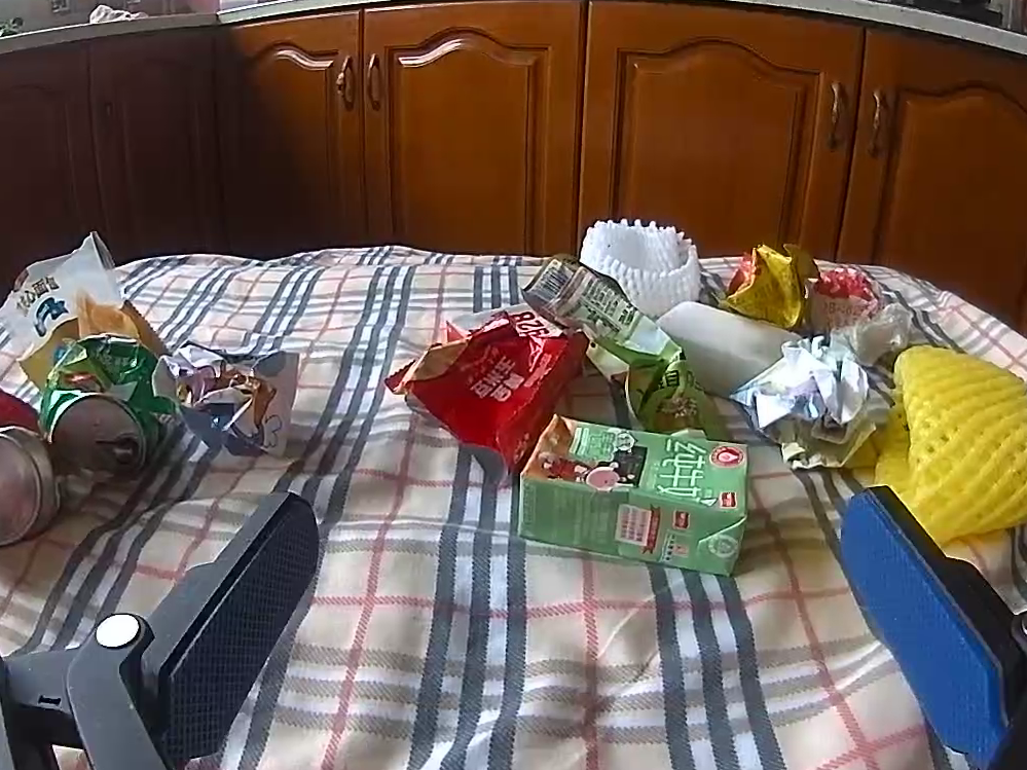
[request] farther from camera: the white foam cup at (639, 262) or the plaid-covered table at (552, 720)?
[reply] the white foam cup
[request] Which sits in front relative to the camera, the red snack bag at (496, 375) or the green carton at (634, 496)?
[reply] the green carton
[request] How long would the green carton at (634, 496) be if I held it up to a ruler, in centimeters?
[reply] 8.4 cm
